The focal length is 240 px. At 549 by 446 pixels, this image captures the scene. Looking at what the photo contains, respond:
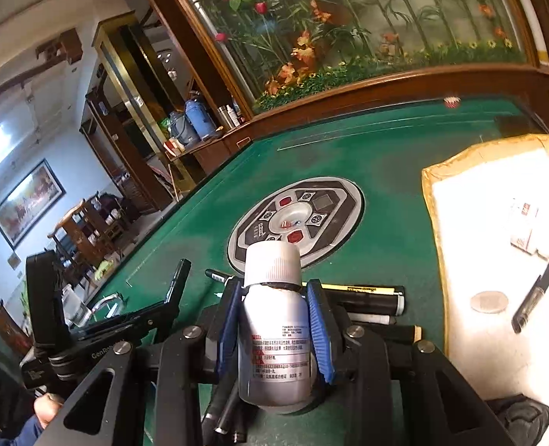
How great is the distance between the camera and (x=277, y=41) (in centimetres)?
110.7

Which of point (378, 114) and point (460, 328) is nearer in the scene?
point (460, 328)

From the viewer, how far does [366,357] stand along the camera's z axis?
6.5 centimetres

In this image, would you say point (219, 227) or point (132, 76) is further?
point (132, 76)

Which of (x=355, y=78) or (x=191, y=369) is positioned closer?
(x=191, y=369)

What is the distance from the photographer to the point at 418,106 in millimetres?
431

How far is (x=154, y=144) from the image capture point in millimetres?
2220

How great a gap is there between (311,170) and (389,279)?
0.27 metres

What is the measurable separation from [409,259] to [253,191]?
32.6cm

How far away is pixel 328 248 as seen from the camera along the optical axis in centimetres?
24.0

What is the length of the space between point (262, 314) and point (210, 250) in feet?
0.88

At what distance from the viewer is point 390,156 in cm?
32.2

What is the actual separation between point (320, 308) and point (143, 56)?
107.36 inches

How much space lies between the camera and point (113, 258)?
1525 mm

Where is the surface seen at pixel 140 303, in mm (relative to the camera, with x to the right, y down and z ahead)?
(-213, 129, 322)

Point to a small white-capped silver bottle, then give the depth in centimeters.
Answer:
[275,334], 9.3 centimeters

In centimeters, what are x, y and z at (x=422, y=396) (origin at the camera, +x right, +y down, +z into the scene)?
(4.3, 5.0, 4.5)

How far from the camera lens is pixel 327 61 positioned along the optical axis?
108.2 cm

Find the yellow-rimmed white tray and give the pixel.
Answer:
[435,209]
